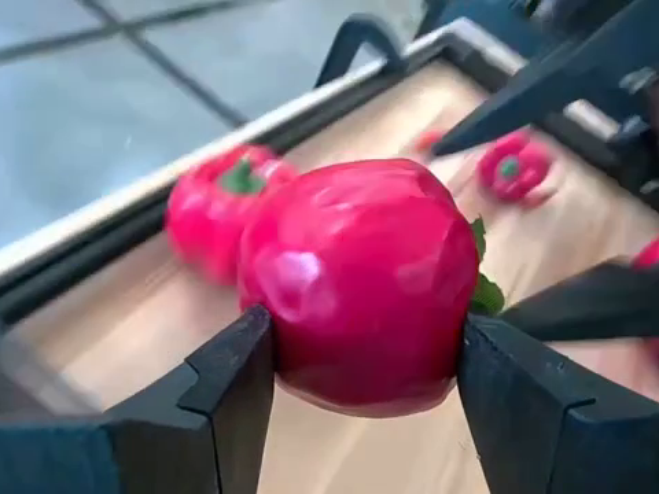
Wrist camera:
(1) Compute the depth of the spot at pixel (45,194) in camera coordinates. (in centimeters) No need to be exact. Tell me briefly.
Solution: Approximately 124 cm.
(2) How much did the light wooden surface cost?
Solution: Can't tell from the photo
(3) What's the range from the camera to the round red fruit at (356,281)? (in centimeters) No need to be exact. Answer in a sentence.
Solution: Its depth is about 9 cm.
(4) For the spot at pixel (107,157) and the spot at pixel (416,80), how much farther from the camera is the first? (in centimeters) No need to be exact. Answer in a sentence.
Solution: The spot at pixel (107,157) sits 83 cm further back.
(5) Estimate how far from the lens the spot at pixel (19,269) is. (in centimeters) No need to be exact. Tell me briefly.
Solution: Estimated at 23 cm.
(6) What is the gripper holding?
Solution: A shiny, round red fruit or vegetable
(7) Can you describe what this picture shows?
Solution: A dark gripper holds a shiny red fruit or vegetable above a light wooden surface with other red items on it, and grey tiles lie beyond its edge.
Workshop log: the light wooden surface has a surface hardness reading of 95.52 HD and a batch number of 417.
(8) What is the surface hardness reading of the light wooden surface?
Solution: 95.52 HD
